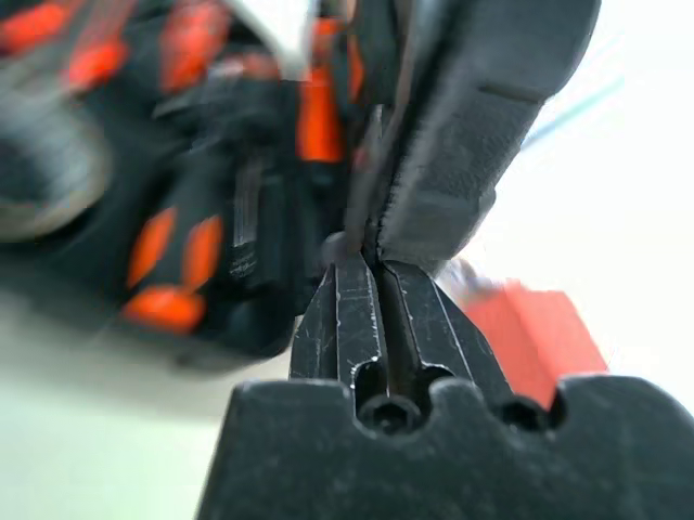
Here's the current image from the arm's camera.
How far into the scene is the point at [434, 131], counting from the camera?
~0.084 metres
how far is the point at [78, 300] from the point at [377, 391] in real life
~0.106 metres
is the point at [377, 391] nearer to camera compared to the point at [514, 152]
Yes
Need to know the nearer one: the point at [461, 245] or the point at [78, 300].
The point at [461, 245]
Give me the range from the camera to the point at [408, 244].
~0.096 metres
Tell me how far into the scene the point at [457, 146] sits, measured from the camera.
~0.086 metres
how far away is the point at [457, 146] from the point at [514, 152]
~0.017 metres
